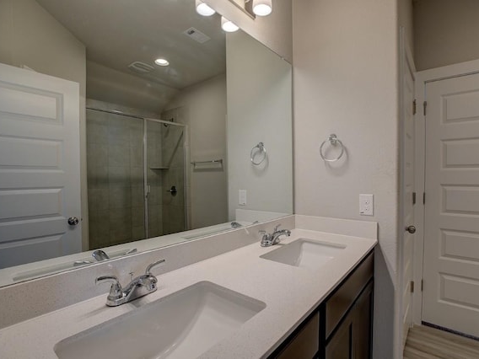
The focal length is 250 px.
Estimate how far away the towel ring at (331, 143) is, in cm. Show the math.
Endpoints: (322, 159), (341, 140)
Physical size ≈ 17.1 cm
Apparent size = √((341 - 322)² + (159 - 140)²) = 27 px
Distance from the camera = focal length · physical size / apparent size = 250 · 17.1 / 27 = 158.3 cm
